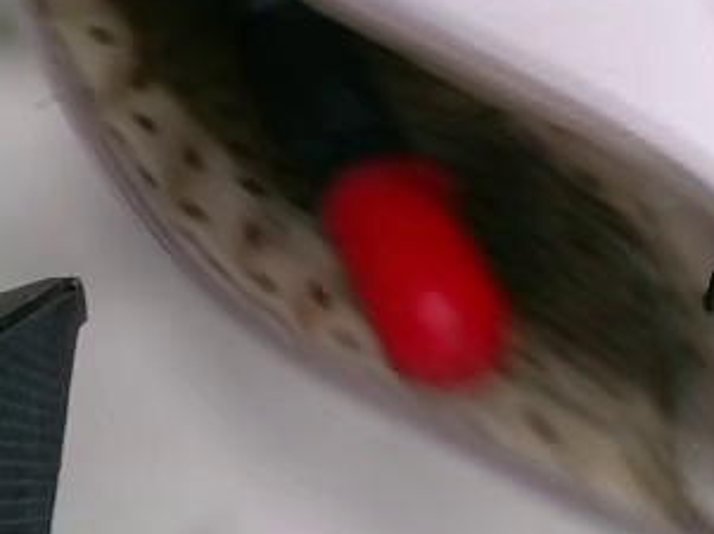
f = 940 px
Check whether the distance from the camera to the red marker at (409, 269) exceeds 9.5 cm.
yes
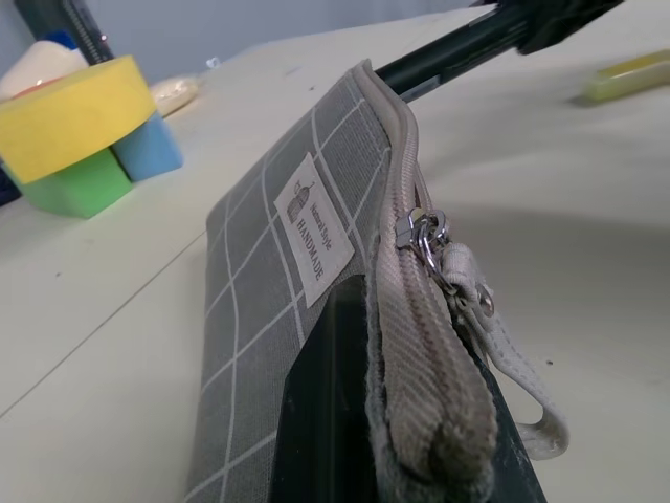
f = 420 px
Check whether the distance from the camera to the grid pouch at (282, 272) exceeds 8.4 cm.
yes
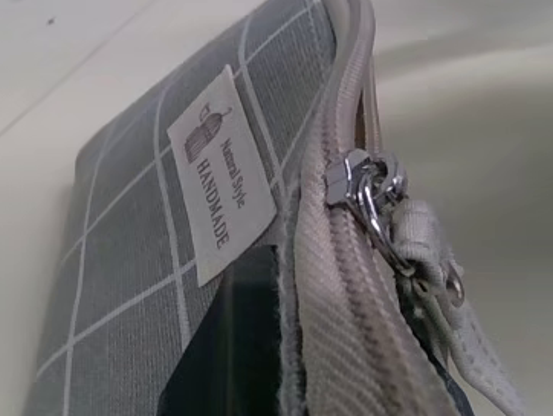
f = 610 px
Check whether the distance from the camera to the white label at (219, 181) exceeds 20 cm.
no
